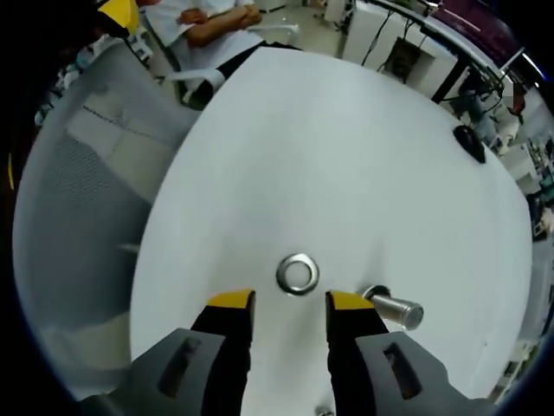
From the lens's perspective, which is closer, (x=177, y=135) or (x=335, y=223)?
(x=335, y=223)

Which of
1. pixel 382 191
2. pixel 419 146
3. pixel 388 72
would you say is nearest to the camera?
pixel 382 191

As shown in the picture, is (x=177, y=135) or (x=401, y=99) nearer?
(x=177, y=135)

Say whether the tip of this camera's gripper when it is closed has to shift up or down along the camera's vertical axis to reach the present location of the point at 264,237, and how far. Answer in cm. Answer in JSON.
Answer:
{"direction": "up", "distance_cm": 3.8}

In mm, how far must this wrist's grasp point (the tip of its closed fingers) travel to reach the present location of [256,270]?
37

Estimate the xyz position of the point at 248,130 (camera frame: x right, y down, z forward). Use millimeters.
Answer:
(-40, -88, 187)

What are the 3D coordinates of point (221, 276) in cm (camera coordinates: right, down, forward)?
(-5.5, 5.8, 14.5)

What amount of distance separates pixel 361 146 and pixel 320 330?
0.195 meters

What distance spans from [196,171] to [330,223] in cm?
14.3

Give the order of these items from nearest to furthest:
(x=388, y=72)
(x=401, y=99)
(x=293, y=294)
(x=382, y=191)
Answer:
(x=293, y=294) → (x=382, y=191) → (x=401, y=99) → (x=388, y=72)

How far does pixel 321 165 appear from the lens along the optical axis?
0.177 m

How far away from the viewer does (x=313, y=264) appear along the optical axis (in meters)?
0.150

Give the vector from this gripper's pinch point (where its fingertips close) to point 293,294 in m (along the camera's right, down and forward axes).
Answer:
(0.003, 0.009, 0.017)

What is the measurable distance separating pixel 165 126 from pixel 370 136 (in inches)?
9.74

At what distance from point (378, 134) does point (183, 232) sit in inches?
9.71

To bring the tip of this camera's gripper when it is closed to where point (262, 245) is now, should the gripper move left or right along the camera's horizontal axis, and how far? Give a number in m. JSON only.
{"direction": "left", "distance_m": 0.023}

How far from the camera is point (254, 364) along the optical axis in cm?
12.2

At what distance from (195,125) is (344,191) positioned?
0.628ft

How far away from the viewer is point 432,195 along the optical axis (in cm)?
17.4

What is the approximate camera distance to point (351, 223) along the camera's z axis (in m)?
0.162

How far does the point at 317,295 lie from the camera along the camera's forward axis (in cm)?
14.3

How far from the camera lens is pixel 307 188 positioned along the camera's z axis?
0.557 feet

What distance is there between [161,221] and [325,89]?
265 millimetres

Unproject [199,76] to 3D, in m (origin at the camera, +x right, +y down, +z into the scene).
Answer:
(-0.241, -0.376, 0.374)

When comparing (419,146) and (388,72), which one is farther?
(388,72)

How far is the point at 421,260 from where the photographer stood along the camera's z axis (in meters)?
0.152

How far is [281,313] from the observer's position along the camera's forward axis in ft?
0.453
